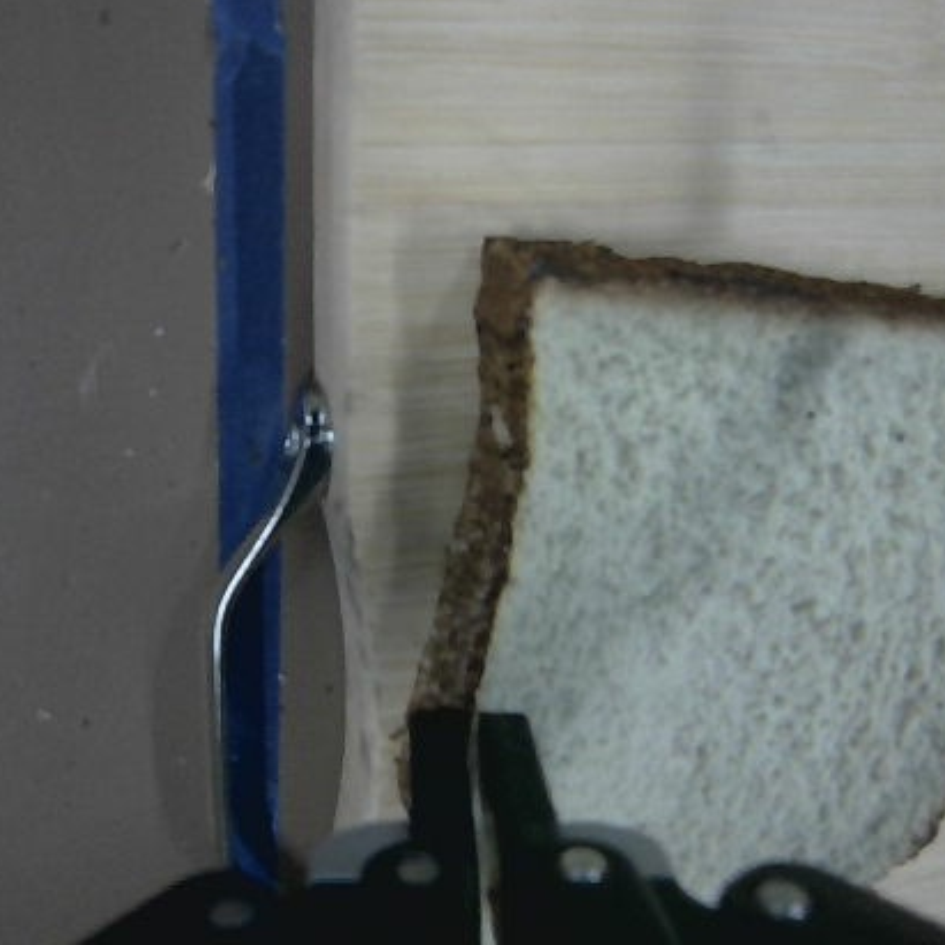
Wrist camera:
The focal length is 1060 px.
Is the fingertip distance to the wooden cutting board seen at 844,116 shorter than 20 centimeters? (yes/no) yes
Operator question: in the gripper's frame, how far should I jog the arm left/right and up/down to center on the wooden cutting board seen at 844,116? right: 5.4 centimeters, up: 10.0 centimeters
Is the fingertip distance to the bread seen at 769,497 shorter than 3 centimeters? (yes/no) no
